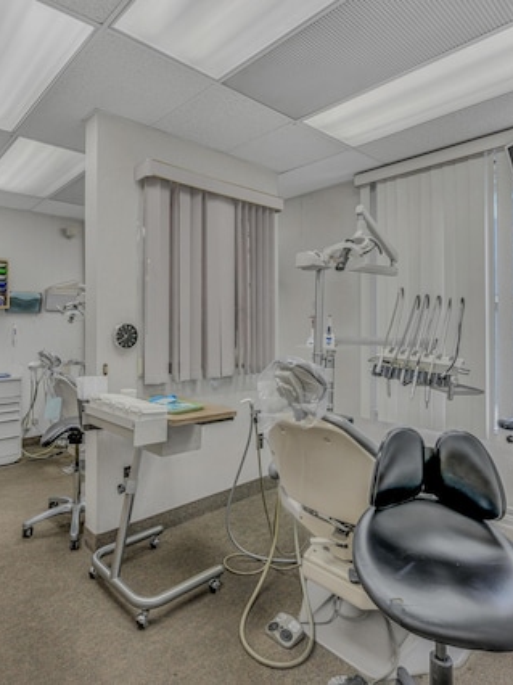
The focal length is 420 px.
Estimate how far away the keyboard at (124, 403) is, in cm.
206.8
